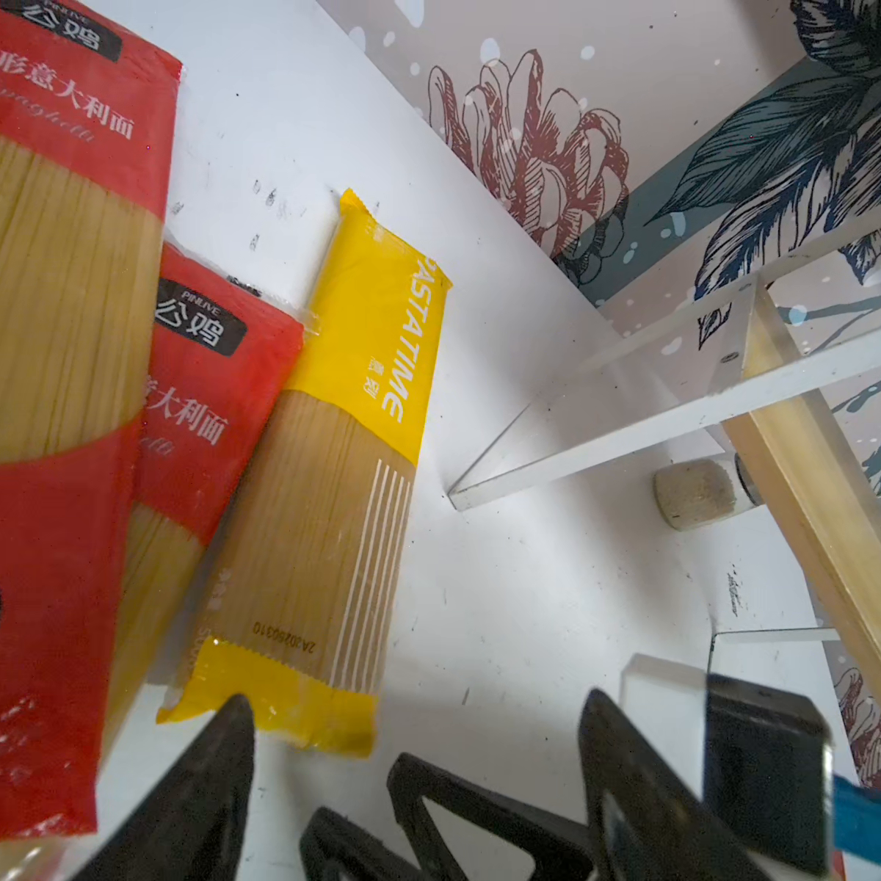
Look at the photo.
> To spot the yellow PASTATIME bag at [297, 603] near the beginning of an edge-to-edge sweep of the photo, should the sweep begin at the left or right edge?
left
> Which side edge, right or left, could the red pack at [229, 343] reach with the shorter sideways trip?
left
